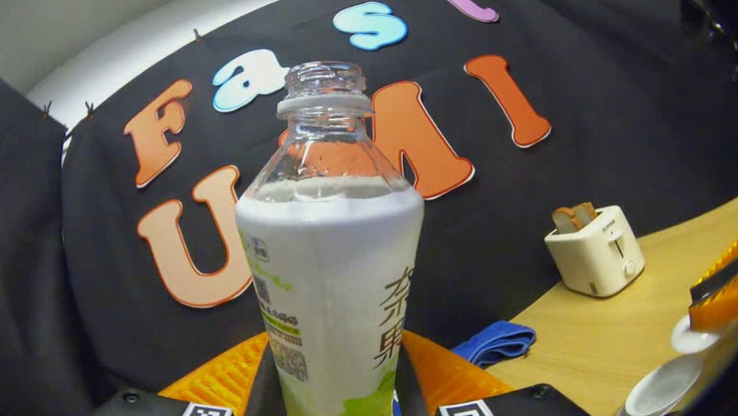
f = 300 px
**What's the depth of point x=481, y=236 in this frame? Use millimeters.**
Somewhere near 619 millimeters.

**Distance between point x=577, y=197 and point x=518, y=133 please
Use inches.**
It's about 9.9 inches.

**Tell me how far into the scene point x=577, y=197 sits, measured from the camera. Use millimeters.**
The camera is 643 millimeters from point x=577, y=197.

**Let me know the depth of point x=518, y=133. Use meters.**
Depth: 0.641 meters.

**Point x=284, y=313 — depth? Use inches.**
About 3.3 inches.

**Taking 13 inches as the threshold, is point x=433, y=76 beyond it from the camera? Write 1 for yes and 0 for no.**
1

